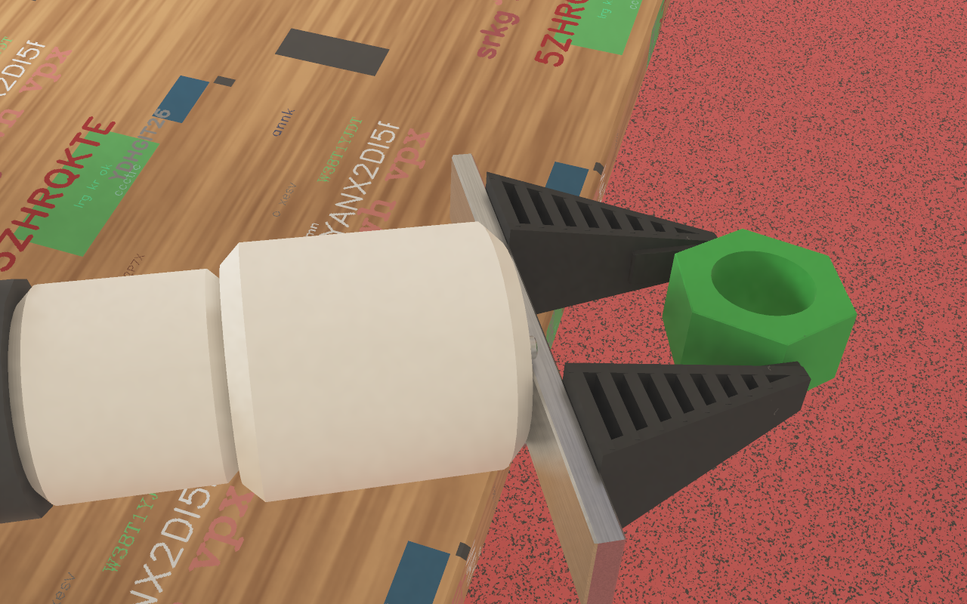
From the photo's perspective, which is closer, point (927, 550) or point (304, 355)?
point (304, 355)

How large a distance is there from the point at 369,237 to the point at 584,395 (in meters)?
0.058

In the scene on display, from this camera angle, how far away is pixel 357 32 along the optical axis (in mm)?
480

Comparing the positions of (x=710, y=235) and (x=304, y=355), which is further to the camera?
(x=710, y=235)

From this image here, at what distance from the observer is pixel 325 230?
414mm

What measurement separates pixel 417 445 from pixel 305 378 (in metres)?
0.028

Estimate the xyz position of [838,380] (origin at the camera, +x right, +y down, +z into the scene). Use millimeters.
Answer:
(375, 83, 1104)

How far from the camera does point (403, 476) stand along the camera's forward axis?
0.732ft

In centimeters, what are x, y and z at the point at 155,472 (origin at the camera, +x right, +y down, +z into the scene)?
(-6.6, 3.4, 21.1)

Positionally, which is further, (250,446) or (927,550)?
(927,550)

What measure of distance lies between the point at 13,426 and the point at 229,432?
0.041m

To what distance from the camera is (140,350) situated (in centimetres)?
20.4

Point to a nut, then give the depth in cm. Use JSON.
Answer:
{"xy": [759, 289], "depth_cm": 26.4}

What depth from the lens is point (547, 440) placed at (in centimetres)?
21.2

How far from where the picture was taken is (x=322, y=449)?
0.210 m

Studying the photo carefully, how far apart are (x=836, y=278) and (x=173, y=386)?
0.154m

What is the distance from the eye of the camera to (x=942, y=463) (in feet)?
3.437

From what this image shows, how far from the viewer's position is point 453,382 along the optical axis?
0.211 meters
